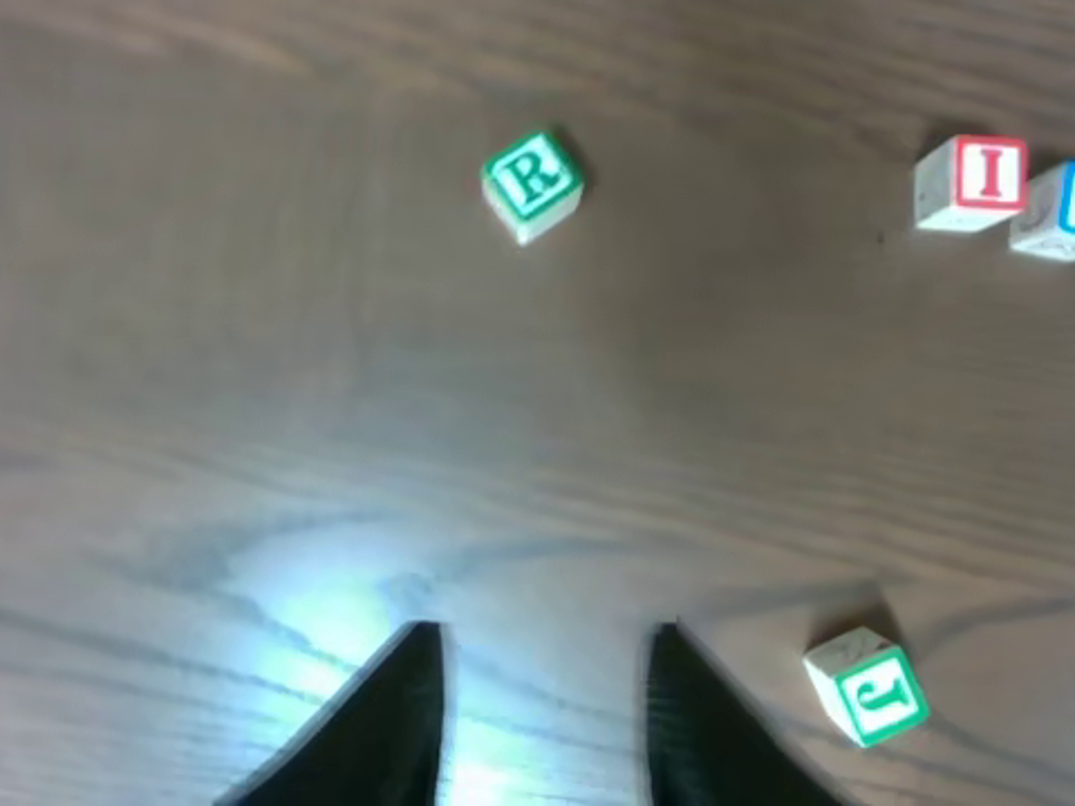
To reach the block located at (x=858, y=668), the green-lettered cube located at (x=529, y=175) would have to move horizontally in the image, toward the right.
Looking at the image, the green-lettered cube located at (x=529, y=175) is positioned relative to the block located at (x=858, y=668) in this vertical direction: up.
